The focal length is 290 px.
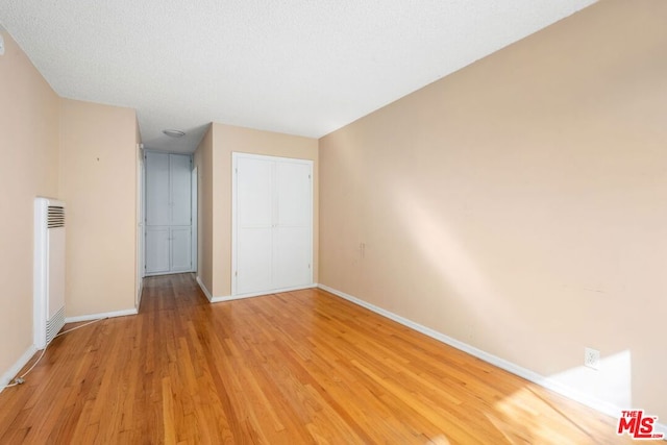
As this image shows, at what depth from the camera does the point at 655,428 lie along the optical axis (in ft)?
5.22

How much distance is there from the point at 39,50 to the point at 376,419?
12.1 feet

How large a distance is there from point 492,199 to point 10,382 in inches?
152

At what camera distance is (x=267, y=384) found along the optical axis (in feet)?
6.79

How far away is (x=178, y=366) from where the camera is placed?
231 centimetres

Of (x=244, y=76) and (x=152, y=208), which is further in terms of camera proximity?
(x=152, y=208)

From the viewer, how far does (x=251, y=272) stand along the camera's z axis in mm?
4383

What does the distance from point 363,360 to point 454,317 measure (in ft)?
3.11

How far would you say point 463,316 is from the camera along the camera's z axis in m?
2.59

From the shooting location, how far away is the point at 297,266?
15.7ft

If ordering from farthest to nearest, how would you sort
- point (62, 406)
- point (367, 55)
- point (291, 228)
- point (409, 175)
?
point (291, 228) → point (409, 175) → point (367, 55) → point (62, 406)

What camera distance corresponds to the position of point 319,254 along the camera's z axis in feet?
16.3

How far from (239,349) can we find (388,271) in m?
1.83

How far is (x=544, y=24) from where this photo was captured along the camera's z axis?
200cm

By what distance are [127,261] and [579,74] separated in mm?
4701

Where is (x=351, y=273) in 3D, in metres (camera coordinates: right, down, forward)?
(0.26, 0.73, 4.12)

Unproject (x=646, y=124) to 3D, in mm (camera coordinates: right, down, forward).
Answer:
(1767, -553, 1626)

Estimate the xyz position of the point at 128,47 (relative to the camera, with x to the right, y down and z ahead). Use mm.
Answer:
(-1610, -1376, 2266)

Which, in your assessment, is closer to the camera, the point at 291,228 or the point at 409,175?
the point at 409,175

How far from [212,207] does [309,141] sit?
1.91m

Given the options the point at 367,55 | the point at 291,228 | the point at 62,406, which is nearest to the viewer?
the point at 62,406

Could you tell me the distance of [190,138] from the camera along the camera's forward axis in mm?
4891

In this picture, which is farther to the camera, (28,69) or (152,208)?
(152,208)
